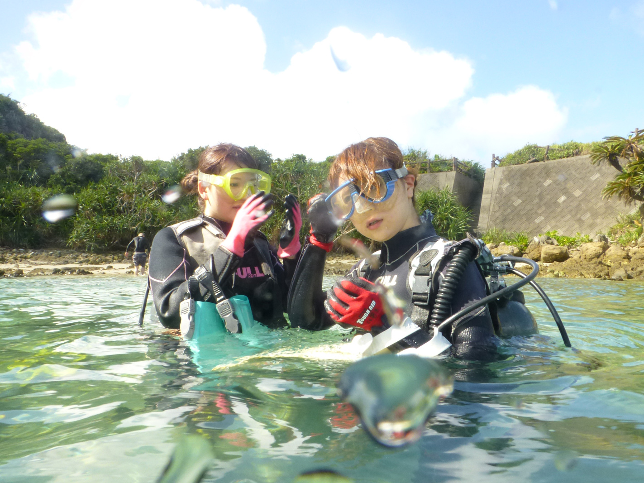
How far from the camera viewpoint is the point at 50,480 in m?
1.10

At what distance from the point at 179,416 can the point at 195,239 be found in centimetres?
167

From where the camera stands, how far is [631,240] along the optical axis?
14512 millimetres

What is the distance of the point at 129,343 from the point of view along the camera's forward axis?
2971 millimetres

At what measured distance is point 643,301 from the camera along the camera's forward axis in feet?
18.7

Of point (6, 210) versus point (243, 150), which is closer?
point (243, 150)

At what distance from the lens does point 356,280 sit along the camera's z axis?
205 centimetres

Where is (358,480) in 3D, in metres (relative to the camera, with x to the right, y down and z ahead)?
(0.08, 0.55, 1.08)

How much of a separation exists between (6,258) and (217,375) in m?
14.7

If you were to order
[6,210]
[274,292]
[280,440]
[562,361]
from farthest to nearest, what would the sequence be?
[6,210], [274,292], [562,361], [280,440]

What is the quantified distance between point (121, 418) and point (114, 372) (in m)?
0.76

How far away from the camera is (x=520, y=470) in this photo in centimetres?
113

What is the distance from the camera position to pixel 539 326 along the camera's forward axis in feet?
12.4

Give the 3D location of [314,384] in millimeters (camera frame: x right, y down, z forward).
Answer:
(-31, 576, 1871)

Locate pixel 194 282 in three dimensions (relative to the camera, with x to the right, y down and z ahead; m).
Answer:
(-0.73, 0.23, 2.64)

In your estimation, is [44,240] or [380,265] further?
[44,240]

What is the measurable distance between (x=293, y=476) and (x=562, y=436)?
0.78 m

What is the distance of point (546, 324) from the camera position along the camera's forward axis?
397 cm

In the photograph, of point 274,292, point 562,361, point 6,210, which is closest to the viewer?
point 562,361

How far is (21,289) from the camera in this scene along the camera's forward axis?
732 centimetres

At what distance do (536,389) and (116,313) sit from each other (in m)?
4.13

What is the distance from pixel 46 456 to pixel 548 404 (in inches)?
61.1

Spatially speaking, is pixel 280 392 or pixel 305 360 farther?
pixel 305 360
